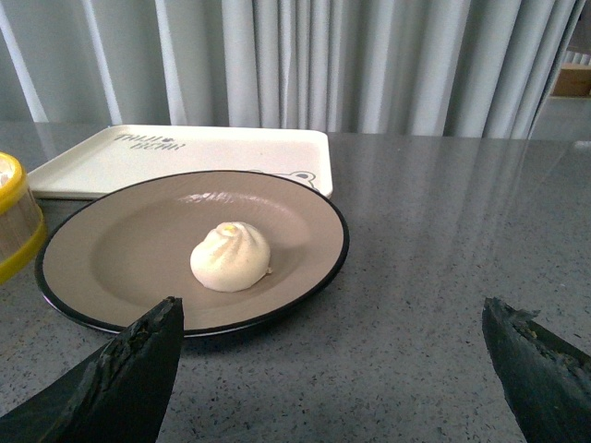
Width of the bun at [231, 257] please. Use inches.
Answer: 2.1 inches
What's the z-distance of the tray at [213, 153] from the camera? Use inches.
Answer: 22.6 inches
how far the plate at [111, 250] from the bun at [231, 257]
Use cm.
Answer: 11.2 centimeters
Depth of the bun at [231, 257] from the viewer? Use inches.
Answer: 9.7 inches
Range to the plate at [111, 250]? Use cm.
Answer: 28.9 centimeters
